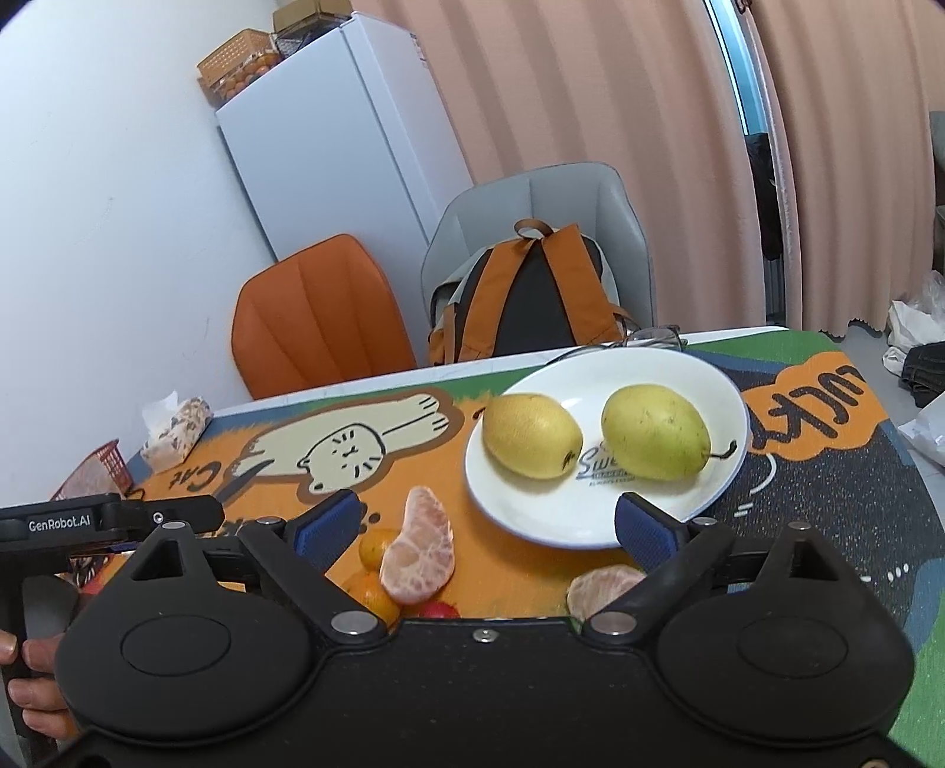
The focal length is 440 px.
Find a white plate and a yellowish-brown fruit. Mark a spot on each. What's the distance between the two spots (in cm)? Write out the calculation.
White plate: at (569, 513), depth ≈ 29.2 cm
Yellowish-brown fruit: at (530, 433), depth ≈ 30.1 cm
Offset across the image ≈ 6.1 cm
Depth offset = 30.1 - 29.2 = 0.9 cm
Straight-line distance = √(offset across the image² + depth offset²) = √(6.1² + 0.9²) = 6.2 cm
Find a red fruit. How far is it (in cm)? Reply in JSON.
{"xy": [437, 609], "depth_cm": 24.1}
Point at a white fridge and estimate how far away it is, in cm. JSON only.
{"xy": [339, 142], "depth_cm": 97.0}
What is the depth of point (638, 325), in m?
0.70
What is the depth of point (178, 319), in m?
0.90
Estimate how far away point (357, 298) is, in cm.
108.2
